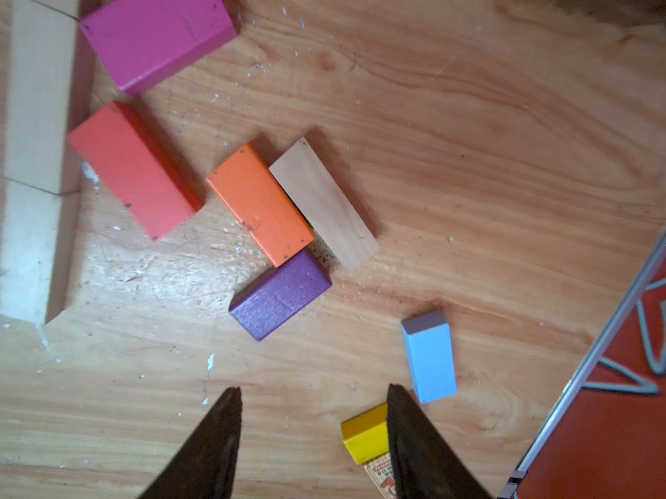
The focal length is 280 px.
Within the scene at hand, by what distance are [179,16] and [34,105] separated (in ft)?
0.253

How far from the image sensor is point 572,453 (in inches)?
12.00

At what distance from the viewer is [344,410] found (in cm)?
22.6

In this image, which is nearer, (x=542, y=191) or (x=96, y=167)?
(x=96, y=167)

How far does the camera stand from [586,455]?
29.4cm

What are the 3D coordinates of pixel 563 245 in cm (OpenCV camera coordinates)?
(16.1, -0.3, 20.6)

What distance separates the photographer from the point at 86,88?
12.9cm

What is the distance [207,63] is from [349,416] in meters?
0.246

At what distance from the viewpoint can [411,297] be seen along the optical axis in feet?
0.659

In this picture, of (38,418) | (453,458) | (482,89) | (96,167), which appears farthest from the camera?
(38,418)

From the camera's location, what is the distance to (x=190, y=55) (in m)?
0.127

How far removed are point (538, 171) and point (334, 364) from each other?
0.595ft

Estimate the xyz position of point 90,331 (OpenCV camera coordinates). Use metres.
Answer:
(-0.157, 0.050, 0.172)

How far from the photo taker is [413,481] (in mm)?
79

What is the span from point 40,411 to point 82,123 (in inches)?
7.64

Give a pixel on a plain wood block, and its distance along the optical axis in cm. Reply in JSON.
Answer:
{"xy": [324, 203], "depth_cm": 15.7}

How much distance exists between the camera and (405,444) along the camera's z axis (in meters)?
0.081

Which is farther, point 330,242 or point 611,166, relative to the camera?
point 611,166
